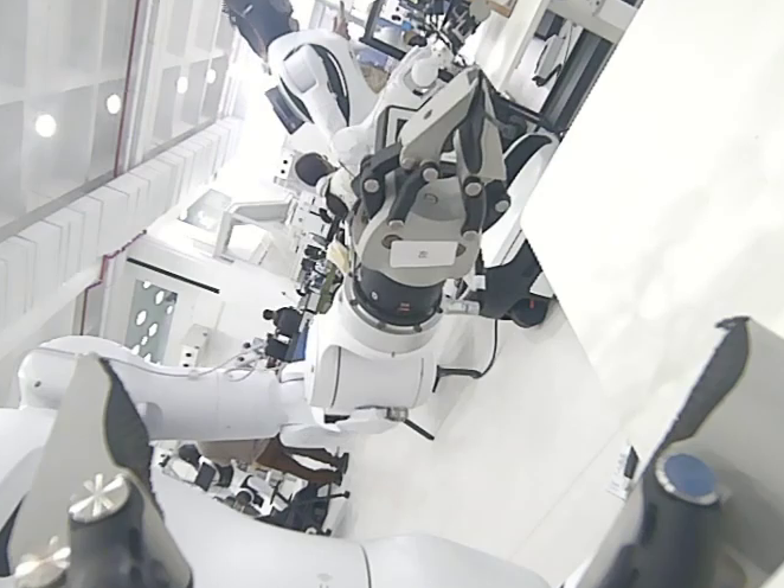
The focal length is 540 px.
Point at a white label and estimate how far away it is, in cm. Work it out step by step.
Pixel: (410, 251)
Edges: (390, 253), (456, 253)
Size in the image = 456 - 390 = 66 px
Physical size ≈ 3.9 cm
Distance from the camera = focal length · physical size / size in the image = 540 · 3.9 / 66 = 31.9 cm
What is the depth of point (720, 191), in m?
0.370
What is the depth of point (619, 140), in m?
0.535
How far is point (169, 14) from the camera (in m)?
5.036
